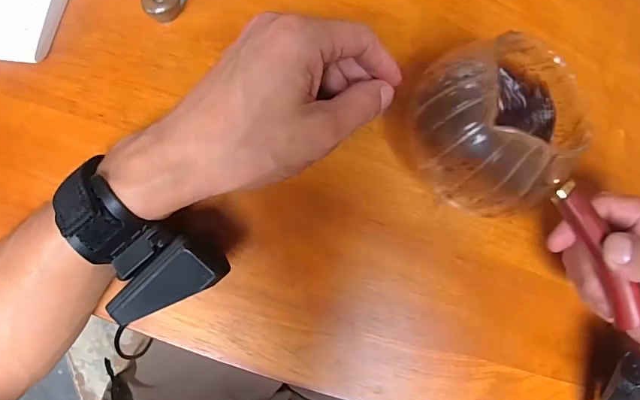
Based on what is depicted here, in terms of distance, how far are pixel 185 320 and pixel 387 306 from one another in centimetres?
12.3

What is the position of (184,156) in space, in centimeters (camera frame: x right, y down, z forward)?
(-6.1, -2.0, 20.5)

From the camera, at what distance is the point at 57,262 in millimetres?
206

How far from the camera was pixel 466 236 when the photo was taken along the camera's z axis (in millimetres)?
286

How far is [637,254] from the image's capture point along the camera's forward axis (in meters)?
0.195

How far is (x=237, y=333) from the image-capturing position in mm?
267

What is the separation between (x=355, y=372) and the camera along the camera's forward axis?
0.273 metres

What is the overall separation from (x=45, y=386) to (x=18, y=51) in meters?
0.986

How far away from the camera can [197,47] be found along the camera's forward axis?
0.912ft

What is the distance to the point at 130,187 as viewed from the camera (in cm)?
20.1

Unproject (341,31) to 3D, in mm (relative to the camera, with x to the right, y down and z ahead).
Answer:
(12, -84, 219)

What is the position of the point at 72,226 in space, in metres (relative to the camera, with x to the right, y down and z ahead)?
(-0.112, 0.011, 0.189)

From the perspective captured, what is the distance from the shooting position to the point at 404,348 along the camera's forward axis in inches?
10.90

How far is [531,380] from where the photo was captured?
0.283m
